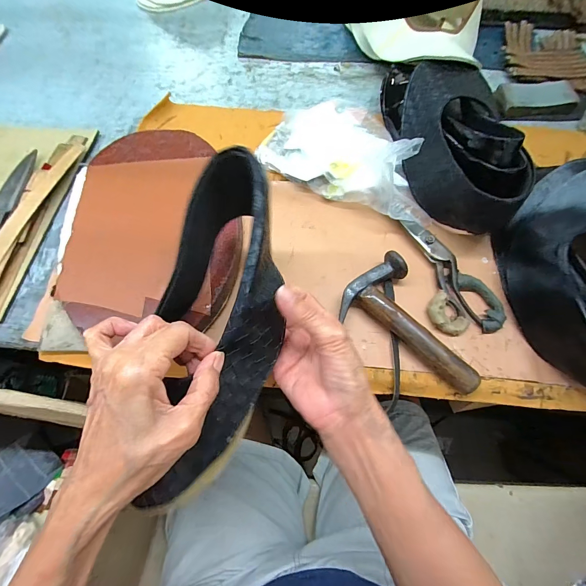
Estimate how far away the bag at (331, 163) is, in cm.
41.2
